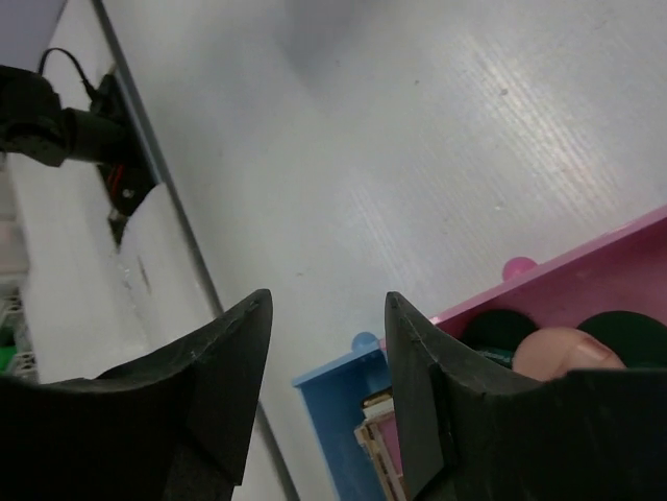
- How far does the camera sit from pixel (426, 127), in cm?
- 28.5 cm.
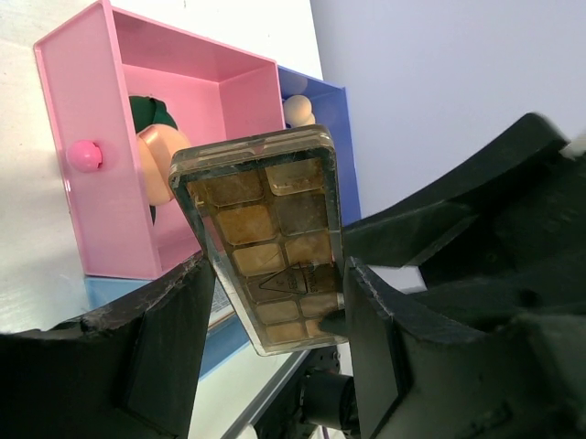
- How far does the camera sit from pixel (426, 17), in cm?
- 52.7 cm.
